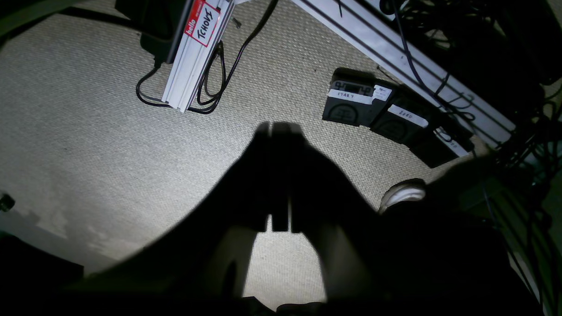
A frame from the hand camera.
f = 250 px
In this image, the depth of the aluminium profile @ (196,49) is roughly 503mm.
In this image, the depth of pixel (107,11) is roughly 535mm.
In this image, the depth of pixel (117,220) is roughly 1080mm.
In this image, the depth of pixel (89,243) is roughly 1253mm.
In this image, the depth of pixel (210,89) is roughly 621mm.
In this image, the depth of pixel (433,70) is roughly 478mm.
